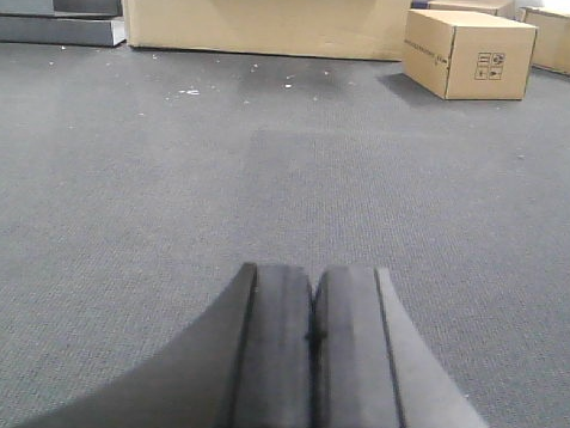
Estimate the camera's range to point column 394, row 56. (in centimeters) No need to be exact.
93 cm.

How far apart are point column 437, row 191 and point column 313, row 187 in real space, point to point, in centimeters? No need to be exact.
10 cm.

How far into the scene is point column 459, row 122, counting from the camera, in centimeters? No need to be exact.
67 cm.

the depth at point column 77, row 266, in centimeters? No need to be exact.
37 cm.

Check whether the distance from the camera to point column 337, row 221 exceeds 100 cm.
No.

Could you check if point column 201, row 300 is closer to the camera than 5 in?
No.

